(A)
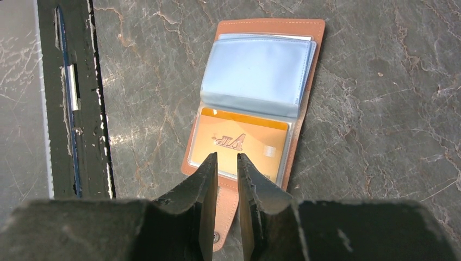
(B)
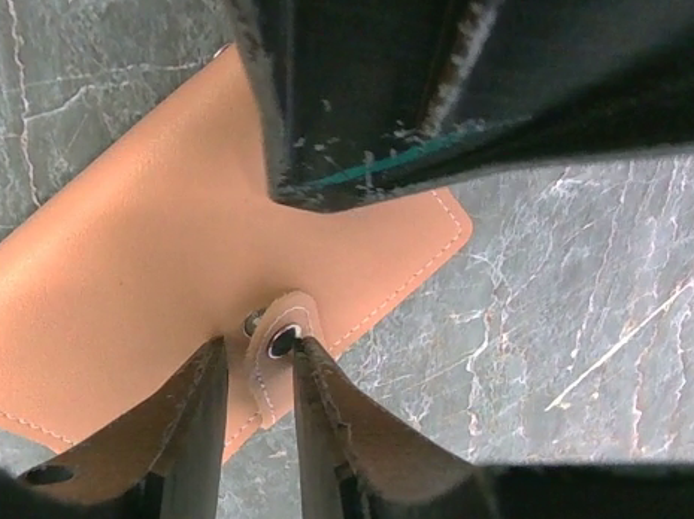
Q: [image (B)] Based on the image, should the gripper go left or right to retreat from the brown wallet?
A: Right
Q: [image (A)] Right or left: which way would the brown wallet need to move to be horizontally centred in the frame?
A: Left
